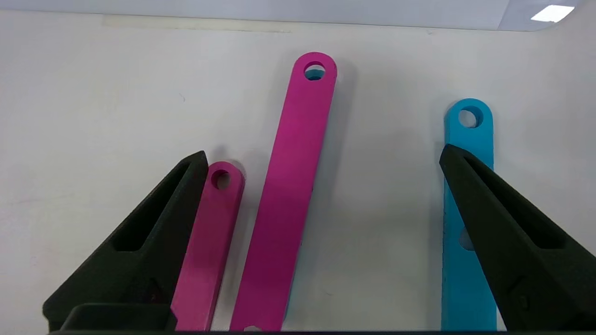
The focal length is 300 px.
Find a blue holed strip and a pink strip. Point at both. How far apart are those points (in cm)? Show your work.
Blue holed strip: pixel (468, 307), depth ≈ 11.6 cm
Pink strip: pixel (266, 284), depth ≈ 12.0 cm
Offset across the image ≈ 7.9 cm
Depth offset = 12.0 − 11.6 = 0.4 cm
Total distance = √(offset across the image² + depth offset²) = √(7.9² + 0.4²) = 7.9 cm
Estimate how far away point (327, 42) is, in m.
0.151
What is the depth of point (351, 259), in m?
0.131
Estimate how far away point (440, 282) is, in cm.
12.6
